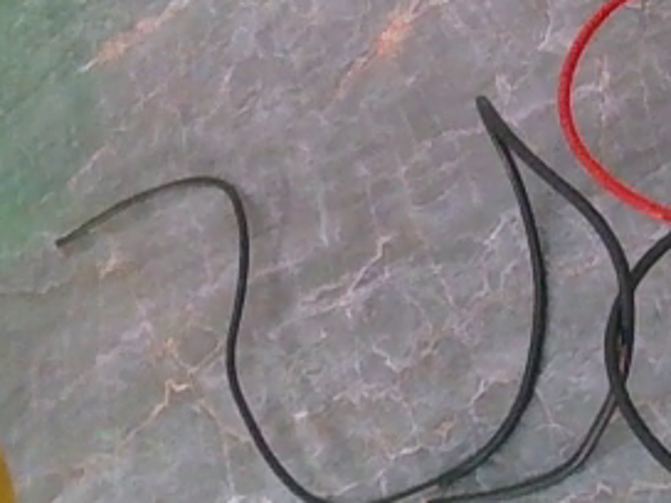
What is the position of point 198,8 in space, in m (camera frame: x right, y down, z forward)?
(-0.057, -0.102, 0.400)

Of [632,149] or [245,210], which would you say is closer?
[632,149]

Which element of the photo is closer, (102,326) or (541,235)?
(541,235)

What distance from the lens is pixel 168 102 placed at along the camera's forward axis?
15.76 inches

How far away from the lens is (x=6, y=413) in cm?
43.4

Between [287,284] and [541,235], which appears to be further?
[287,284]

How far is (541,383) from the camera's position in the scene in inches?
10.41

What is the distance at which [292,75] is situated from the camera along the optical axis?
1.160 feet

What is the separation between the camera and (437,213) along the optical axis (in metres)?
0.298

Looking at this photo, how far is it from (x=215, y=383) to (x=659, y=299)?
166mm

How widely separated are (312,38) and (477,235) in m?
0.110

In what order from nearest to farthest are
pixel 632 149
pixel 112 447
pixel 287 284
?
pixel 632 149 → pixel 287 284 → pixel 112 447

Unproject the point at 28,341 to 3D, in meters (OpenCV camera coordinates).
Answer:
(-0.130, 0.037, 0.433)

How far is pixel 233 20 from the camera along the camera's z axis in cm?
38.3

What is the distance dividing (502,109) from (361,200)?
58 mm

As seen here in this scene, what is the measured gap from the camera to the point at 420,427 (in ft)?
0.947

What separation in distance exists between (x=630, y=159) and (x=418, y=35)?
0.093 m

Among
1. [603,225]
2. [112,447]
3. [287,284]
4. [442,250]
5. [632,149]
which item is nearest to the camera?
[603,225]

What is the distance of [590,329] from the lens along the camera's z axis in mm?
257

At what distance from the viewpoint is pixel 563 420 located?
0.847 ft

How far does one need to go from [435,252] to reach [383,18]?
0.088 meters

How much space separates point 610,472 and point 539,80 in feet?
0.369

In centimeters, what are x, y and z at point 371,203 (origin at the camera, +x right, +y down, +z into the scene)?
(1.2, -1.6, 31.7)
